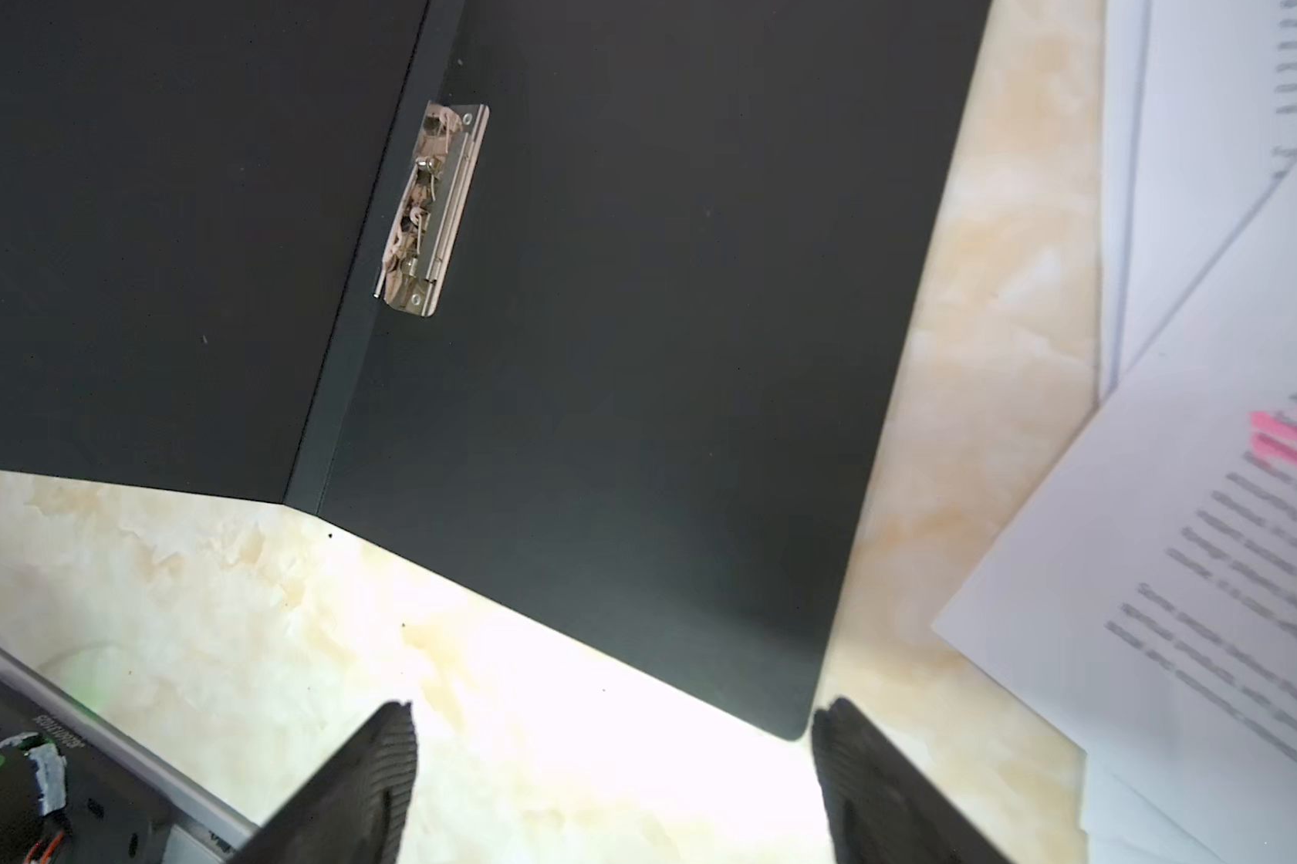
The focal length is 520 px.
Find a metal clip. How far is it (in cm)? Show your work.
Pixel: (423, 235)
Edges: (402, 311), (457, 106)
Size in the image = sqrt((457 - 402)^2 + (311 - 106)^2) = 212 px
True size: about 9.9 cm
Distance = focal length * true size / size in the image = 520 * 9.9 / 212 = 24.3 cm
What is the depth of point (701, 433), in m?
0.20
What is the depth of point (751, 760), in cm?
17.9
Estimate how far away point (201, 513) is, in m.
0.29
